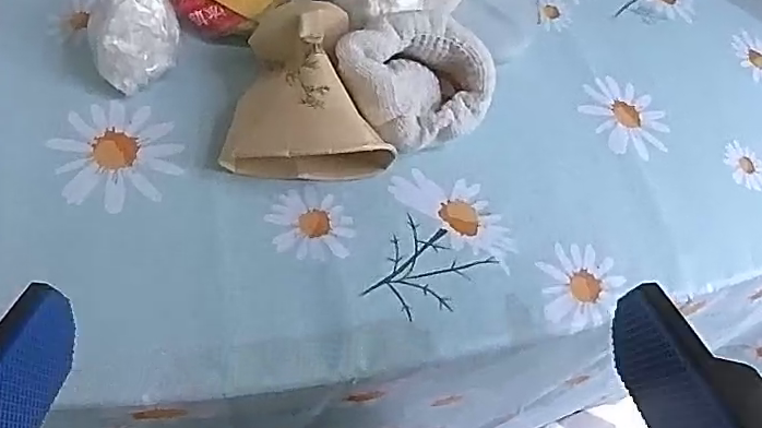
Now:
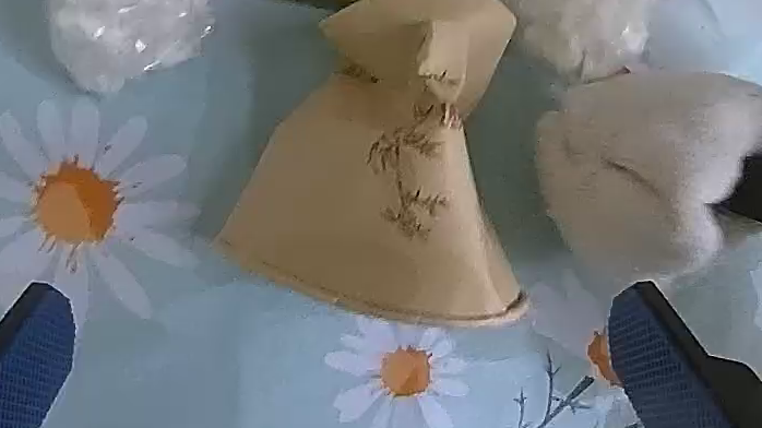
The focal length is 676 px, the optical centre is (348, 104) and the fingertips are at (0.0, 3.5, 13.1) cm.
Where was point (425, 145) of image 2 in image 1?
[311, 64]
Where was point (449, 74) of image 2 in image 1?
[314, 34]
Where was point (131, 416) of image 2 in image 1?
[153, 256]
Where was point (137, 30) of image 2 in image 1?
[143, 46]
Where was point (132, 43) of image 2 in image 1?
[141, 54]
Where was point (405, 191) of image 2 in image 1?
[306, 87]
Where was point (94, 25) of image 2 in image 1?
[122, 43]
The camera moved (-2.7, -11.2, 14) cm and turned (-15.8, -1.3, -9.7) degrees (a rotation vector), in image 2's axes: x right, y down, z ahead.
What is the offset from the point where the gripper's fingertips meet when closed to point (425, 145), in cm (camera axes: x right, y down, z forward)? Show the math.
Same point in image 1: (311, 64)
Lens distortion: small
Corrected for the turn = (311, 64) rotated by (15.8, 1.3, 9.7) degrees = (349, -135)
Disparity in y = -135 - 145 = -280 px
Pixels from centre = -135 - 104 = -239 px
Depth = (focal length × move down - pixels from centre × move ahead) / disparity = (676 × (-11.2) - (-239) × 14) / (-280) = (-7571.2 - (-3346)) / (-280) = -4225.2 / (-280) = 15.1 cm
Right of the camera = (x - centre x) × depth / focal length = (425 - 348) × 15.1 / 676 = 1.7 cm
Down from the camera = (y - centre y) × depth / focal length = (145 - 104) × 15.1 / 676 = 0.9 cm
Offset = (right, down, depth) - fingertips = (1.7, 0.9, 15.1) - (0.0, 3.5, 13.1) = (1.7, -2.6, 2.0) cm
Between the fingers? no
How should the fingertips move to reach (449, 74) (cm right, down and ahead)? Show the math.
Same point in image 1: (314, 34)
Lens distortion: small
Corrected for the turn = (314, 34) rotated by (15.8, 1.3, 9.7) degrees = (357, -168)
Disparity in y = -168 - 74 = -242 px
Pixels from centre = -168 - 104 = -272 px
Depth = (focal length × move down - pixels from centre × move ahead) / disparity = (676 × (-11.2) - (-272) × 14) / (-242) = (-7571.2 - (-3808)) / (-242) = -3763.2 / (-242) = 15.6 cm
Right of the camera = (x - centre x) × depth / focal length = (449 - 348) × 15.6 / 676 = 2.3 cm
Down from the camera = (y - centre y) × depth / focal length = (74 - 104) × 15.6 / 676 = -0.7 cm
Offset = (right, down, depth) - fingertips = (2.3, -0.7, 15.6) - (0.0, 3.5, 13.1) = (2.3, -4.2, 2.5) cm
Between the fingers? no
